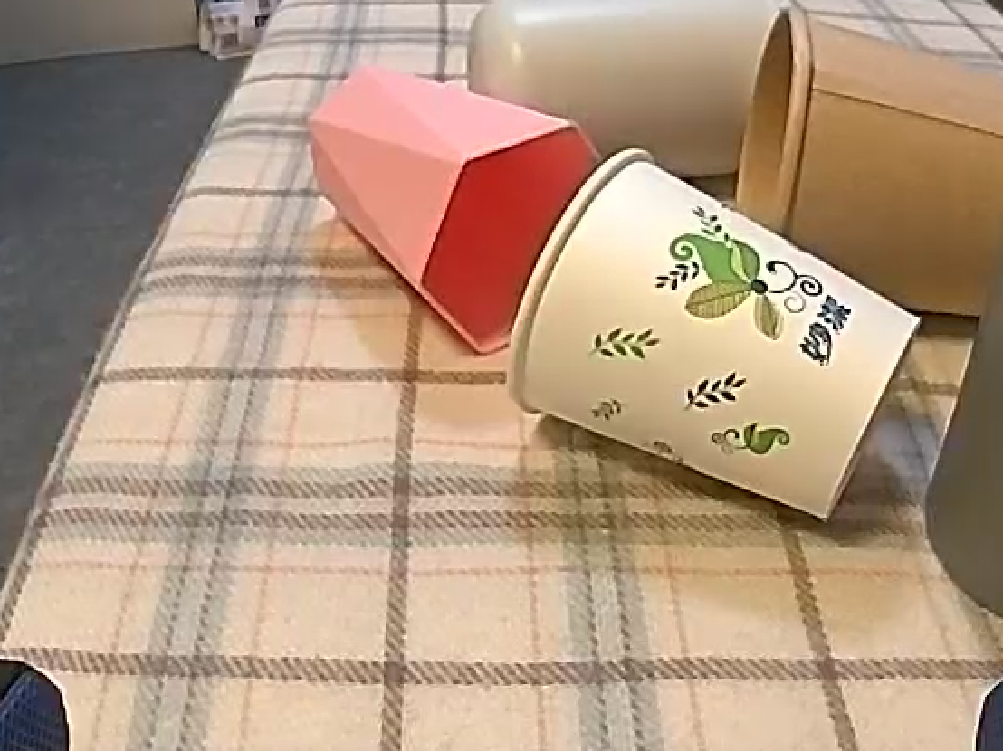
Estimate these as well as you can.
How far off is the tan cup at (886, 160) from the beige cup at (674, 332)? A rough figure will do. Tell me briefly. Around 90 mm.
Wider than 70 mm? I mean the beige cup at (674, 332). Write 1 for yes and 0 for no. 0
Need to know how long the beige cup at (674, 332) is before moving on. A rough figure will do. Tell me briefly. It comes to about 82 mm.
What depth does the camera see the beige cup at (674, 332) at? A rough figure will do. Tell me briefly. Somewhere near 244 mm.
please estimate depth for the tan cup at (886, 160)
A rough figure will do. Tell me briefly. Estimated at 285 mm.
